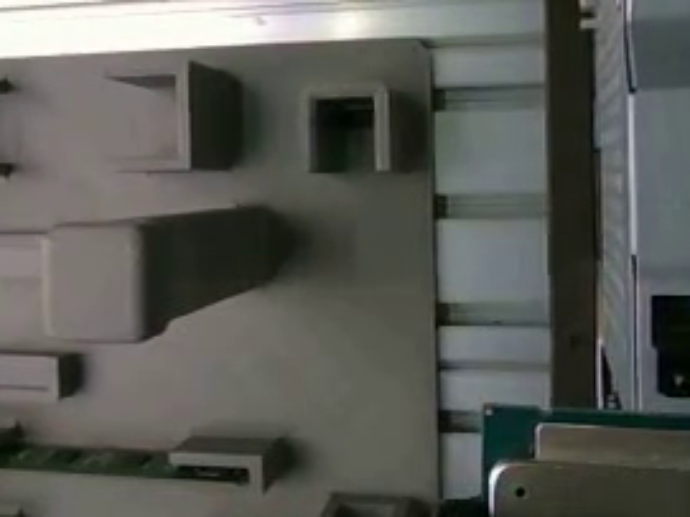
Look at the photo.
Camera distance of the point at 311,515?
approx. 38.8 cm

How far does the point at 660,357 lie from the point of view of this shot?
approx. 19.9 cm

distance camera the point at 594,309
approx. 34.8 cm

